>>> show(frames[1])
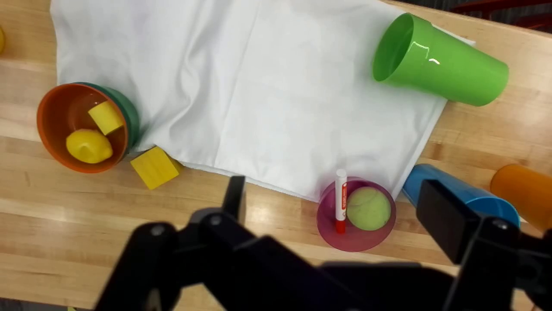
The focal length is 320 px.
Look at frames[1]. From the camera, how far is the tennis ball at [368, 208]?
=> around 18.1 inches
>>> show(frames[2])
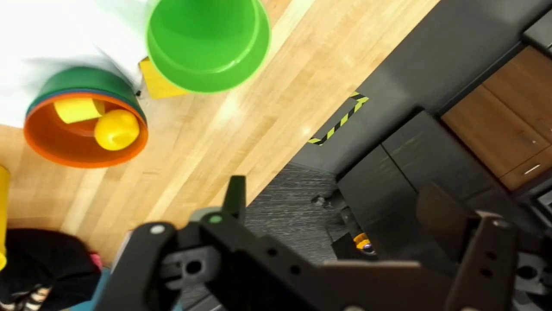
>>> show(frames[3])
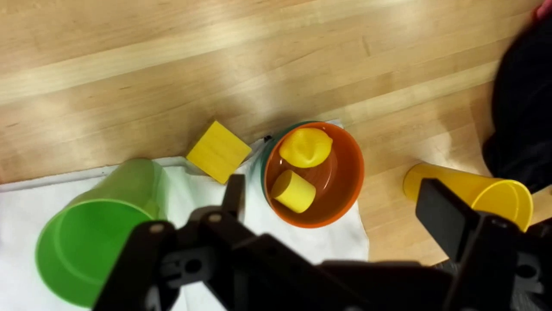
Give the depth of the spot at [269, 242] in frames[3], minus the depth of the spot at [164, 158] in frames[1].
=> -14.0 inches
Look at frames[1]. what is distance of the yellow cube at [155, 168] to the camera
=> around 17.9 inches
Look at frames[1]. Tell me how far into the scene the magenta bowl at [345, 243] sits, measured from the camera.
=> around 19.5 inches
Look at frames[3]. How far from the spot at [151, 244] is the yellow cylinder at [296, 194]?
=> around 10.6 inches
